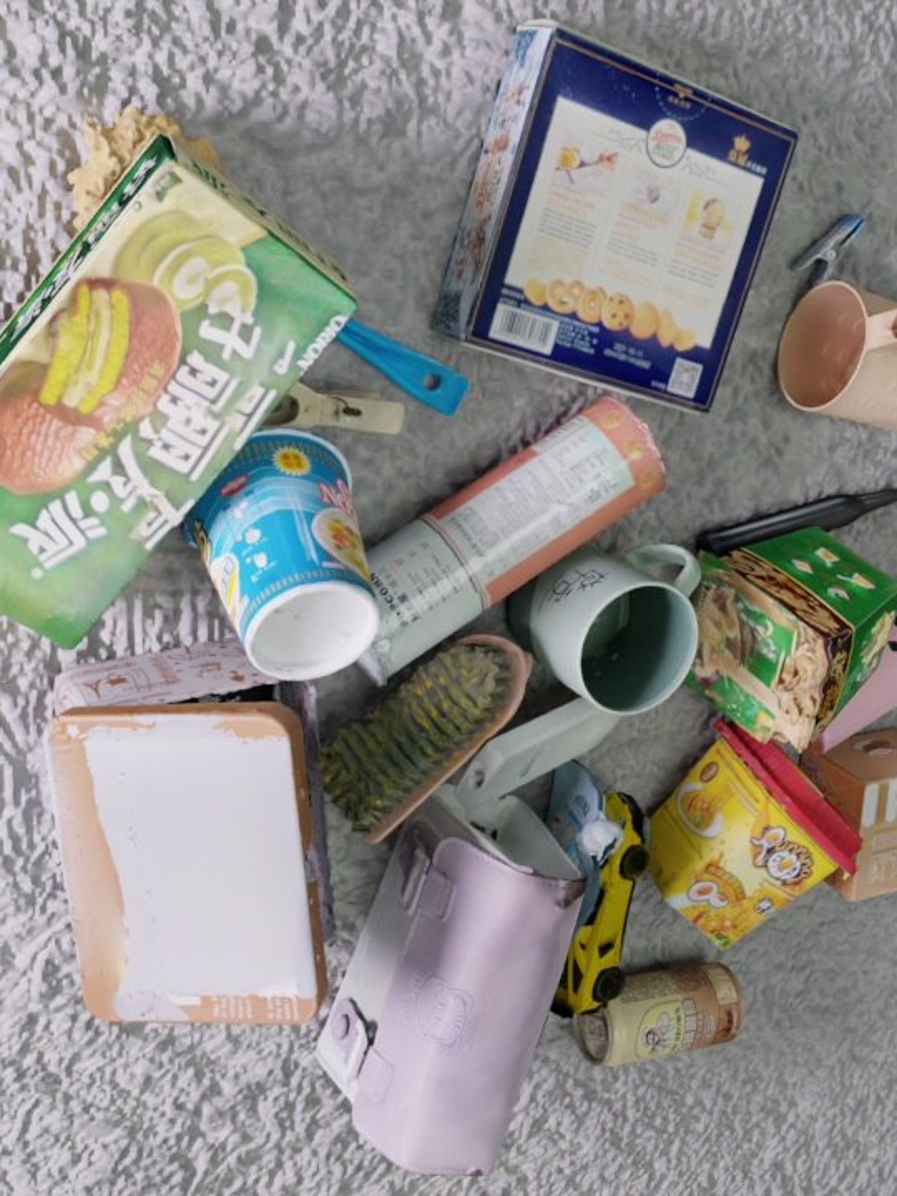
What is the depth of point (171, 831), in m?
0.745
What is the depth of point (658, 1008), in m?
1.061
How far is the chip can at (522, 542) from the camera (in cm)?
90.3
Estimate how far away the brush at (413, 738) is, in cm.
91.0
